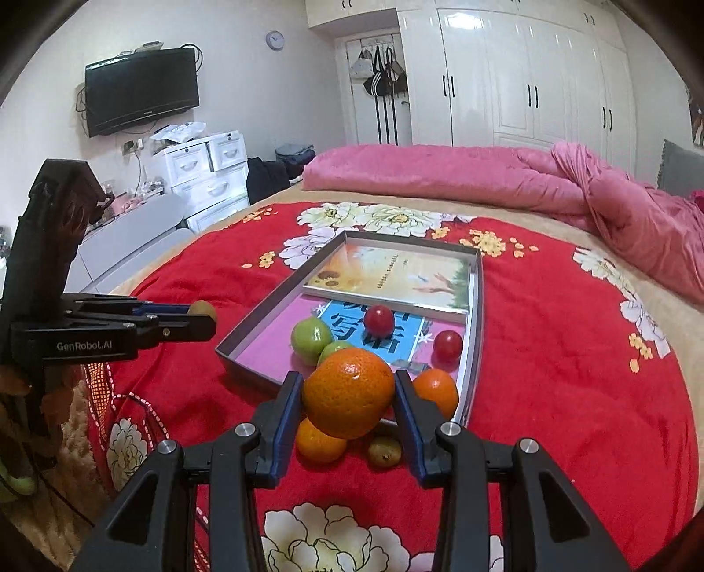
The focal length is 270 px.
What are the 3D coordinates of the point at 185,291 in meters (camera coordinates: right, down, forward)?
(-0.265, -0.026, 0.380)

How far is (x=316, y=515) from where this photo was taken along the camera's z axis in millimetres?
142

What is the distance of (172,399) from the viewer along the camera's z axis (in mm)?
221

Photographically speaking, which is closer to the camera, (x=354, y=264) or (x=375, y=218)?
(x=354, y=264)

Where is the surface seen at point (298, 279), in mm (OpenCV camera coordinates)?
(-66, -36, 344)

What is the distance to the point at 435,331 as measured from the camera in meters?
0.27

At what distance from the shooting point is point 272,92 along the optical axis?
69.59 inches

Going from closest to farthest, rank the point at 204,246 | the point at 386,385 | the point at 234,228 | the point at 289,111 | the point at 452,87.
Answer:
1. the point at 386,385
2. the point at 204,246
3. the point at 234,228
4. the point at 452,87
5. the point at 289,111

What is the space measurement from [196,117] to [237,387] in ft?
6.42

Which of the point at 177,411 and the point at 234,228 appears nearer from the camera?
the point at 177,411

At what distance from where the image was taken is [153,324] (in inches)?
5.09

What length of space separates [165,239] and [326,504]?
1.33 meters

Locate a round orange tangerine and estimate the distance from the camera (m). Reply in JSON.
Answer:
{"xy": [350, 392], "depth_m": 0.098}

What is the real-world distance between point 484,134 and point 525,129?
16.64 inches

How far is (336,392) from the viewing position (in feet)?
0.33

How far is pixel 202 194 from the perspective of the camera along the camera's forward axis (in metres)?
1.22

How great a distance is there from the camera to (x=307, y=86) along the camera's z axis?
210.4cm

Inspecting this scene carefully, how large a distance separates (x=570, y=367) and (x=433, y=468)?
0.806 feet
